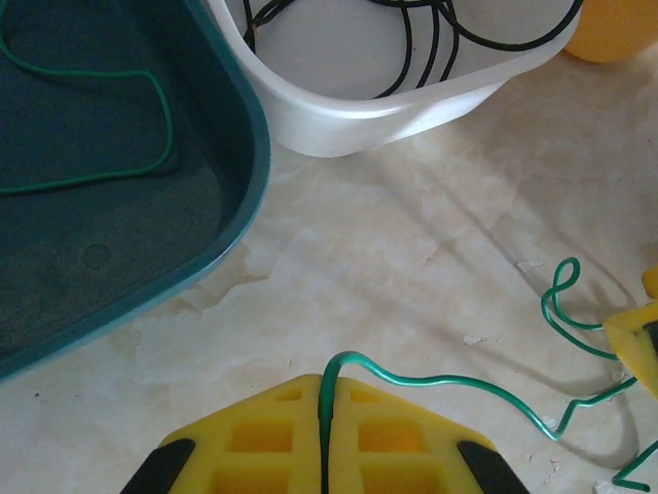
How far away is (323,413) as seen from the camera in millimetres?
74

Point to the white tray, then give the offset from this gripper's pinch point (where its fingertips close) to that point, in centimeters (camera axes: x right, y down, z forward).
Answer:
(350, 129), offset (1.0, -8.3, 6.9)

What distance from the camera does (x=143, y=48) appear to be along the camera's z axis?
20.2cm

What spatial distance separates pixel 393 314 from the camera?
19.7cm

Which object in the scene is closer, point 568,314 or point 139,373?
point 139,373

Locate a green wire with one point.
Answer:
[483, 384]

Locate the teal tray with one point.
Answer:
[247, 154]

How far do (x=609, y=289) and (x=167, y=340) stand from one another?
0.230m

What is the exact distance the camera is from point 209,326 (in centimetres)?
18.2

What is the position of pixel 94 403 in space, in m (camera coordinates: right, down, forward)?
(-0.095, 0.064, 0.167)

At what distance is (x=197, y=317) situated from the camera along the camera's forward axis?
18.2 centimetres

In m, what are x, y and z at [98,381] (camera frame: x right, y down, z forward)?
(-0.095, 0.055, 0.170)

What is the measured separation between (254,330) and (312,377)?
0.100 metres

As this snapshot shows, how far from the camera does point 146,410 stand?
17.0cm

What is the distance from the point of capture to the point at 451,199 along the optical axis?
0.711ft

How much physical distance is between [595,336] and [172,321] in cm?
21.4

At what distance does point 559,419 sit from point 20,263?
0.261 meters

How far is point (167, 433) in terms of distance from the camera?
16.9 centimetres

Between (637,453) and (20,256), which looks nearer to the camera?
(20,256)
